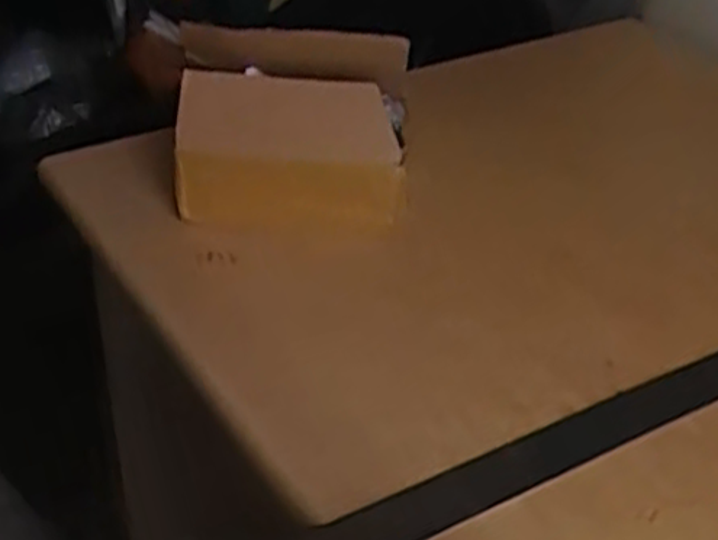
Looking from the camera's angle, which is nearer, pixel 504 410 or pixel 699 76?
pixel 504 410

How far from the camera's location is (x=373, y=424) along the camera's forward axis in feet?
1.596

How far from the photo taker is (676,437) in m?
0.476

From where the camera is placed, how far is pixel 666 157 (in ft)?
2.519

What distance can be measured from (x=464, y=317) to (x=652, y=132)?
0.324 m

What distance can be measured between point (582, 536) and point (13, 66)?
55.62 inches

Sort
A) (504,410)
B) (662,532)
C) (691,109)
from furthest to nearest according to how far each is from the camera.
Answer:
(691,109) → (504,410) → (662,532)

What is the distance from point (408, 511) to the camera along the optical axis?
1.436 feet

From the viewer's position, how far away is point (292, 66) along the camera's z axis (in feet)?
1.924

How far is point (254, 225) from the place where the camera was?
23.33 inches

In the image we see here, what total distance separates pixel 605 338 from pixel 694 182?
261mm

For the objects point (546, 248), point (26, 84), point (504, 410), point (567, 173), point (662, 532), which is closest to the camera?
point (662, 532)

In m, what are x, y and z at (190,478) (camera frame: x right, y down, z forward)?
(-0.116, 0.144, 0.671)

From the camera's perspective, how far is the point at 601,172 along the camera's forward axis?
0.742 m

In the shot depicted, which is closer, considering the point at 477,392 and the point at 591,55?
the point at 477,392

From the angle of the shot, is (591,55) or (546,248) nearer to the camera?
(546,248)

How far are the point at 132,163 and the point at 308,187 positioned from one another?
129 mm

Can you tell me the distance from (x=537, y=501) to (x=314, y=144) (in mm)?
254

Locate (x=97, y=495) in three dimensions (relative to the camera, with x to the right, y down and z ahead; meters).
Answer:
(-0.404, 0.349, 1.507)

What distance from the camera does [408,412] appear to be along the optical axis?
19.54 inches

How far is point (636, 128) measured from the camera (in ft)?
2.596

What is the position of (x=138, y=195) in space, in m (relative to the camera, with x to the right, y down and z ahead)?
(-0.139, -0.047, 0.615)

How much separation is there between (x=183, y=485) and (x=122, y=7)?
1.294m
